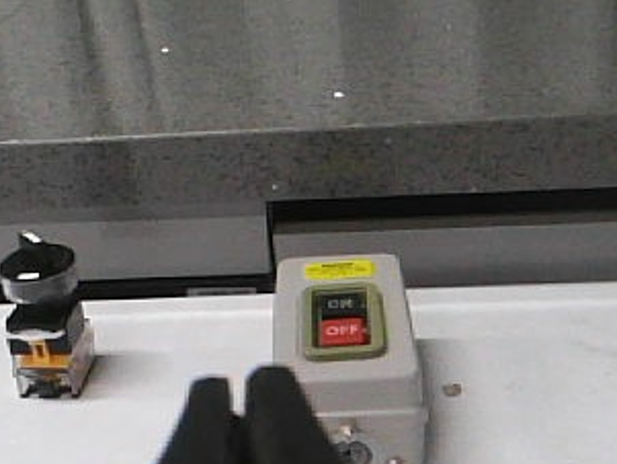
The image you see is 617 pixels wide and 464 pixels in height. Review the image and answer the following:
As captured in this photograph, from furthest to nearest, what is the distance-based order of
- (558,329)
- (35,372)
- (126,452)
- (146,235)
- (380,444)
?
(146,235) > (558,329) > (35,372) > (126,452) > (380,444)

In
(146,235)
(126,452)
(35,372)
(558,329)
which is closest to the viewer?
(126,452)

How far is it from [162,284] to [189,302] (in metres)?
0.02

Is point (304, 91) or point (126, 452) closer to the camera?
point (126, 452)

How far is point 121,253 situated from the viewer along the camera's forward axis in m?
0.55

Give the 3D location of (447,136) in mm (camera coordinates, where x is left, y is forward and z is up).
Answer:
(-68, 497, 47)

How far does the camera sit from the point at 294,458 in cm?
9.2

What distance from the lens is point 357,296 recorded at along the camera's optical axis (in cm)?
43.3

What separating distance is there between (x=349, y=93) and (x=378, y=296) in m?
0.16

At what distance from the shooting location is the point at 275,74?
0.59 metres

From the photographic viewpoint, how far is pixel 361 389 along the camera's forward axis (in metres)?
0.39

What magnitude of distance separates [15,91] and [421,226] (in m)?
0.25

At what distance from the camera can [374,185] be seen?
510 millimetres

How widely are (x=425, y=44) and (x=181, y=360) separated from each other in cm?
26.4

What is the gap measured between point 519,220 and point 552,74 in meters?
0.09

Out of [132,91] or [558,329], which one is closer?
[558,329]

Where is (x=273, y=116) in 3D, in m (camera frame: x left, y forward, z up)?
(0.018, 0.521, 0.060)

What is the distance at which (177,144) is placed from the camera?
503mm

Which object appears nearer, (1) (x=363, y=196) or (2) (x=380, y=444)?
(2) (x=380, y=444)

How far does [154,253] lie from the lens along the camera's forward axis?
0.55m

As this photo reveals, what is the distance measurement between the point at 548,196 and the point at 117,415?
0.24 metres

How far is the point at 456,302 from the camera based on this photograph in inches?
20.76

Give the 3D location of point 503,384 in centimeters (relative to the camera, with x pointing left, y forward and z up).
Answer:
(-8.6, 46.3, -6.7)
